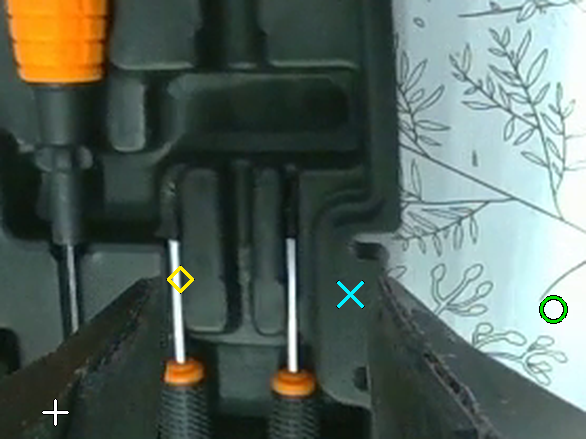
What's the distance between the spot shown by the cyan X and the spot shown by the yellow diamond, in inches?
Around 1.8 in, point to point.
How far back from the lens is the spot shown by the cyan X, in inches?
About 7.6 in from the camera.
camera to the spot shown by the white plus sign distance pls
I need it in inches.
Depth: 3.3 in.
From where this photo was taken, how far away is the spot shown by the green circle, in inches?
Maybe 8.8 in.
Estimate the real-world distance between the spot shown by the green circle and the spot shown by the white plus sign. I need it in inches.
Approximately 6.6 in.
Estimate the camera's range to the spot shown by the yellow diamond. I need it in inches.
It's about 8.2 in away.
